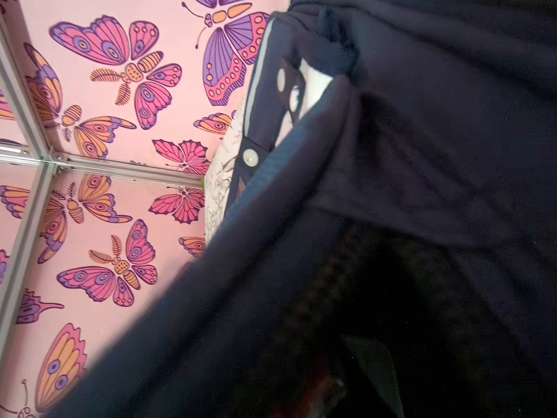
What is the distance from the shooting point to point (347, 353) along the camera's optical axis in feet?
0.248

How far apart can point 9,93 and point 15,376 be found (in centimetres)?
49.6

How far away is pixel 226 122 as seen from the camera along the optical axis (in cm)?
59.5

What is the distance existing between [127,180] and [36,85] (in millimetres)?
282

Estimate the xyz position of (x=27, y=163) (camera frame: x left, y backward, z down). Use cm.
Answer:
(62.5, -56.5, -10.7)

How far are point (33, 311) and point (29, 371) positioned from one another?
0.346 feet

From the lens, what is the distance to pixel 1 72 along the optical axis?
14.98 inches

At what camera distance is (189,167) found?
73.3 centimetres

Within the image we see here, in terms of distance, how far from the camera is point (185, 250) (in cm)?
69.1

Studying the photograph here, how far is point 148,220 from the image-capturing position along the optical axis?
669 mm

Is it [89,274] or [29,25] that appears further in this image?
[89,274]

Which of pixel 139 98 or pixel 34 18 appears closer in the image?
pixel 34 18

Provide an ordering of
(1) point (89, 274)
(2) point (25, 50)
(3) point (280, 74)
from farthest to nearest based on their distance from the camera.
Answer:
(1) point (89, 274) → (2) point (25, 50) → (3) point (280, 74)

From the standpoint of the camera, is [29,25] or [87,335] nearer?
[29,25]

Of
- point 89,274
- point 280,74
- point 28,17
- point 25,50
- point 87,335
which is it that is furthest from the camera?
point 89,274

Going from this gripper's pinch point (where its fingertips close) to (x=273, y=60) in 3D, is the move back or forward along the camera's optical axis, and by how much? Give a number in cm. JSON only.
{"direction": "forward", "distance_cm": 7.8}

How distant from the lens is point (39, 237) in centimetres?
53.2

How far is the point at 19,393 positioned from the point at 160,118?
57.9 cm

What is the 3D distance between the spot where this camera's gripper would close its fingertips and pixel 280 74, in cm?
15.7

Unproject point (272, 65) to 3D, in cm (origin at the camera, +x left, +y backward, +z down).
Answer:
(0.5, -17.7, -10.2)

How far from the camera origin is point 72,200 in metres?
0.593

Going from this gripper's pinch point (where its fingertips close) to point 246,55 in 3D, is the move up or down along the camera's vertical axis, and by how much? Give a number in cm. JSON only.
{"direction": "up", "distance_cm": 33.0}

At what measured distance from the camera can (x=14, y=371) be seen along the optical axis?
44.3 cm

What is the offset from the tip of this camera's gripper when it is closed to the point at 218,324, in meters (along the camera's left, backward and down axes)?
(0.010, 0.041, -0.023)

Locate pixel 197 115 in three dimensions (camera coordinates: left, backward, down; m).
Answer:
(0.200, -0.567, -0.214)

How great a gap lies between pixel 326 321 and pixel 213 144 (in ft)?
2.163

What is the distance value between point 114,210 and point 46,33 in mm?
384
